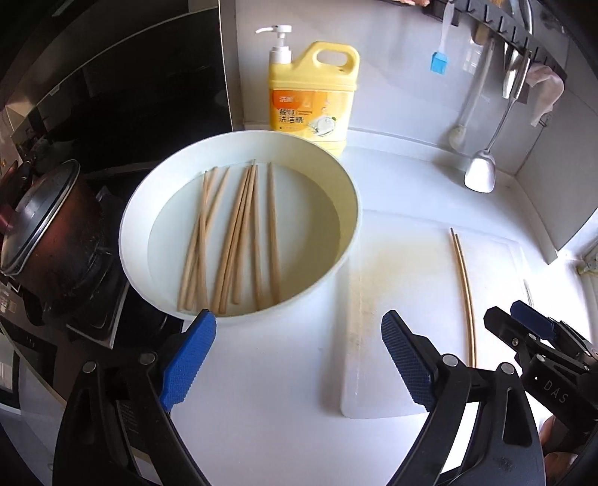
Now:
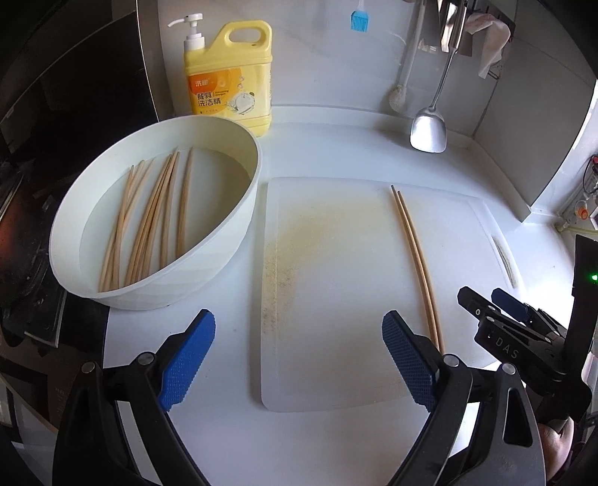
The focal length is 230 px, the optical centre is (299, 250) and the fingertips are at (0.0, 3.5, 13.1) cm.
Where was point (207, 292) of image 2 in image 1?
[297, 313]
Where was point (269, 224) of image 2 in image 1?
[353, 256]
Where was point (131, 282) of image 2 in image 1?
[221, 299]
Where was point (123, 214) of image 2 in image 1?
[204, 223]
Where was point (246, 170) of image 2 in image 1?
[330, 197]
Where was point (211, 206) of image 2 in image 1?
[301, 232]
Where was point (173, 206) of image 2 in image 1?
[261, 224]
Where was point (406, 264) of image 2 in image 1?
[458, 304]
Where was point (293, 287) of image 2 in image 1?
[375, 317]
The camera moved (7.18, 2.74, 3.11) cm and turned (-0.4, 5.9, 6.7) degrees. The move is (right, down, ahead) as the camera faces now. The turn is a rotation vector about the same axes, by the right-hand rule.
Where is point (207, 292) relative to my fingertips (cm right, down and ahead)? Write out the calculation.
Match in image 1: (297, 313)
Lens distortion: too large to triangulate
Depth by eye: about 21.5 cm
Right of the camera: about -9.2 cm
Down from the camera: about 4.3 cm
From the fingertips = (right, down, depth) - fingertips = (-9.2, 4.3, 21.5) - (0.0, 3.5, 13.1) = (-9.2, 0.8, 8.4) cm
Is that point where the fingertips would close? no
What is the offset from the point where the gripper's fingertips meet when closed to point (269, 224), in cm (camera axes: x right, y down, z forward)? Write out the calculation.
Match in image 1: (353, 256)
Lens distortion: small
Corrected for the turn = (353, 256) rotated by (0.4, -5.9, -6.7) degrees = (329, 249)
Shift in x = 329 - 269 = 60 px
Pixels from centre = 329 - 299 = 30 px
Depth = (focal length * move right - pixels from centre * move ahead) / shift = (230 * 7.18 - 30 * 3.11) / 60 = (1651.4 - 93.3) / 60 = 1558.1 / 60 = 26.0 cm
Right of the camera = (x - centre x) * depth / focal length = (269 - 299) * 26.0 / 230 = -3.4 cm
Down from the camera = (y - centre y) * depth / focal length = (224 - 250) * 26.0 / 230 = -2.9 cm
From the fingertips = (right, down, depth) - fingertips = (-3.4, -2.9, 26.0) - (0.0, 3.5, 13.1) = (-3.4, -6.4, 12.9) cm
Is that point where the fingertips would close? no
